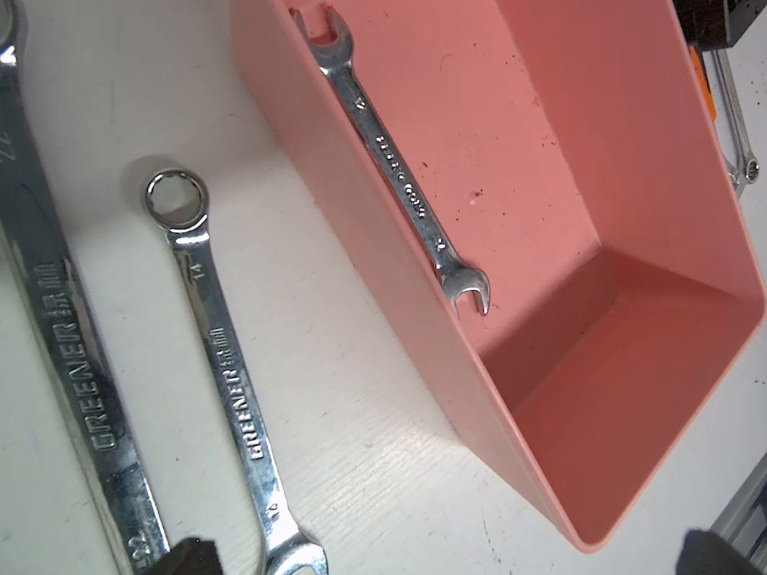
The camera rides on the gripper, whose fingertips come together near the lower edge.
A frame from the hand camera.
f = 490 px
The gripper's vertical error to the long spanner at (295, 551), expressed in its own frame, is 10.0 cm down.
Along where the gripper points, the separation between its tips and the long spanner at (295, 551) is 7.3 cm.
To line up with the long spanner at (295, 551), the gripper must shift left.
